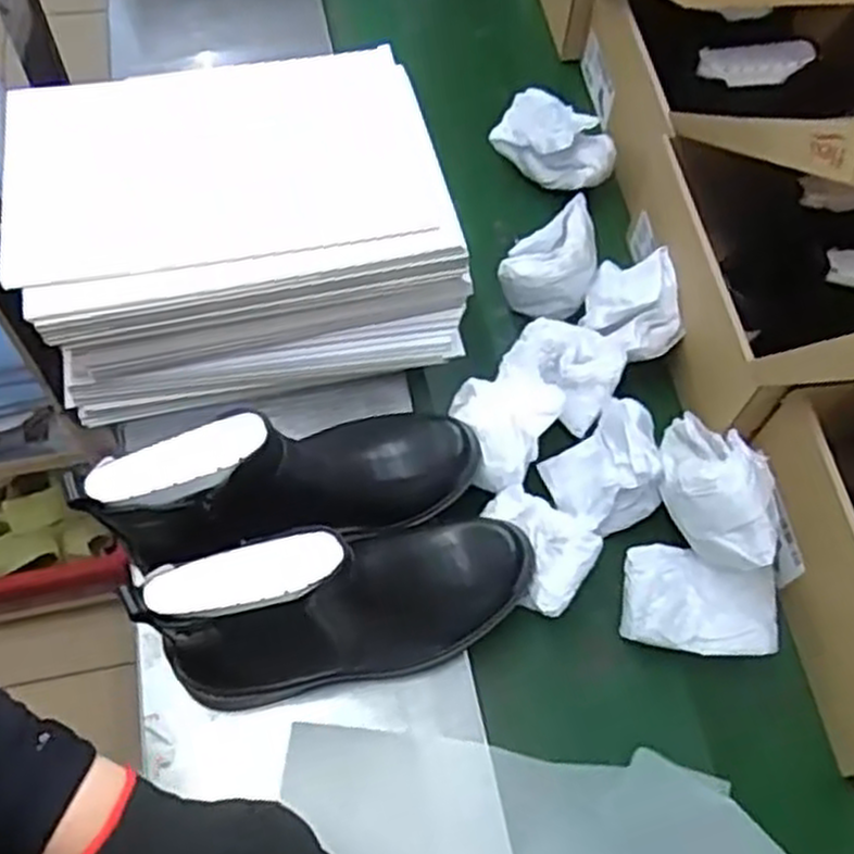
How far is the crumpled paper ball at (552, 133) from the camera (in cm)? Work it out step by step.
Opposite edges: (505, 110), (608, 178)
Physical size: about 12.1 cm
Apparent size = sqrt((608 - 505)^2 + (178 - 110)^2) = 123 px
Focal length: about 850 px
Distance = focal length * physical size / apparent size = 850 * 12.1 / 123 = 83.6 cm
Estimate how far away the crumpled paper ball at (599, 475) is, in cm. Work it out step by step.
Opposite edges: (556, 508), (653, 421)
Physical size: about 10.0 cm
Apparent size = sqrt((653 - 556)^2 + (508 - 421)^2) = 130 px
Distance = focal length * physical size / apparent size = 850 * 10.0 / 130 = 65.4 cm
